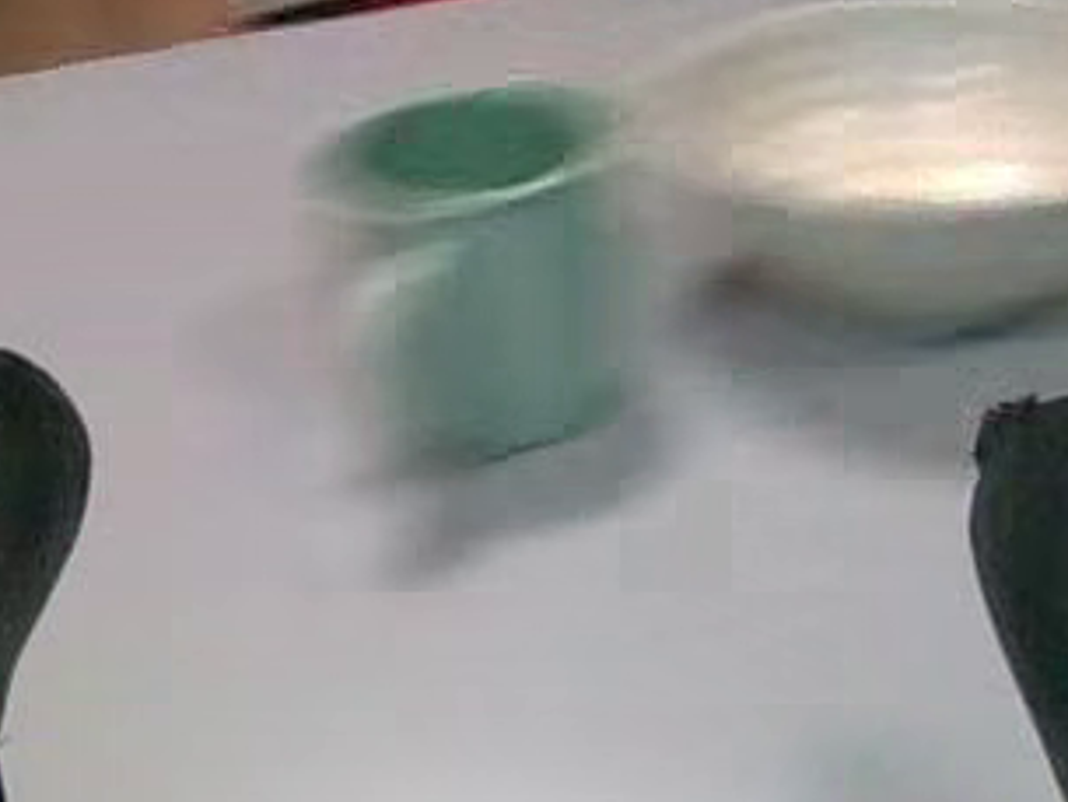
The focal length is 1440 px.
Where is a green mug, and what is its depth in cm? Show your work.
Pixel: (491, 155)
Endpoints: (455, 95), (515, 451)
Apparent size = sqrt((515 - 455)^2 + (451 - 95)^2) = 361 px
Real size: about 10.3 cm
Depth = focal length * real size / apparent size = 1440 * 10.3 / 361 = 41.1 cm
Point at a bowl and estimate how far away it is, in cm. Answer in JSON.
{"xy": [936, 162], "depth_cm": 44.3}
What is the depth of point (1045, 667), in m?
0.092
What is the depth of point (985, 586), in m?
0.102
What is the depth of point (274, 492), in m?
0.377
